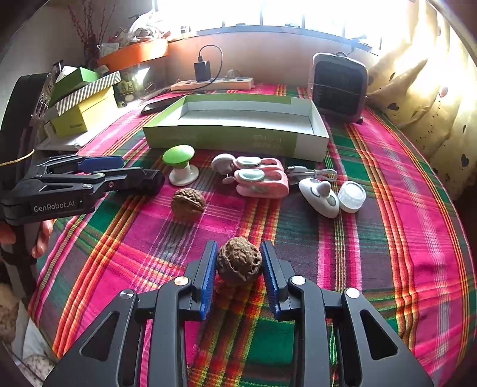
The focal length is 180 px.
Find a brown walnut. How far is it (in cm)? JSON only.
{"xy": [238, 262], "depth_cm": 9.9}
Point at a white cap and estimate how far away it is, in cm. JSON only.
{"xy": [352, 196], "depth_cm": 14.4}
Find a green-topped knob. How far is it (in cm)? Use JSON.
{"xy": [179, 156], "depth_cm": 17.0}
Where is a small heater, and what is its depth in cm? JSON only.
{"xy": [338, 86], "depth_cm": 25.2}
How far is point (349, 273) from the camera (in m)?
0.114
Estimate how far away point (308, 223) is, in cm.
14.8
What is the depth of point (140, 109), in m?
0.401
